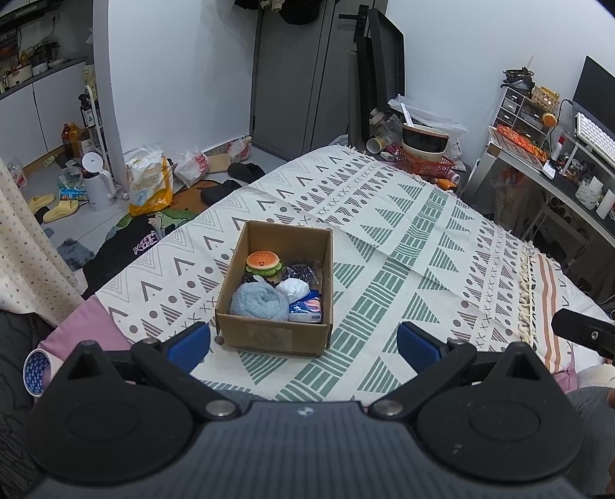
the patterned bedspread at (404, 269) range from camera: 55.4cm
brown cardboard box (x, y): (269, 336)
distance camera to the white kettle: 111.0cm
